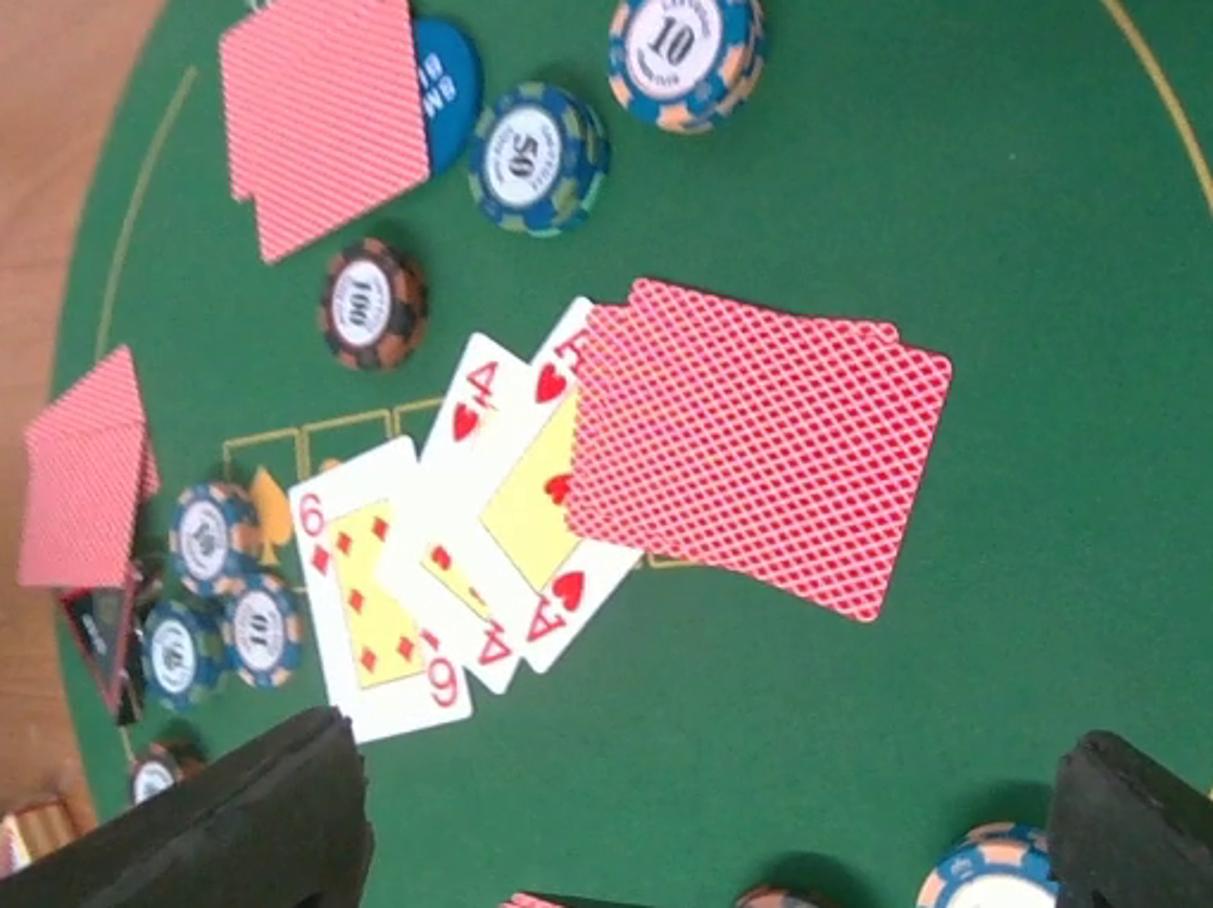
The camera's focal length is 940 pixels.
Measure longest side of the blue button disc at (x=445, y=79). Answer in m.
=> Roughly 0.042 meters
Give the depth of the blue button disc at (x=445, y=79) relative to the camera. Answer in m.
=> Roughly 0.278 meters
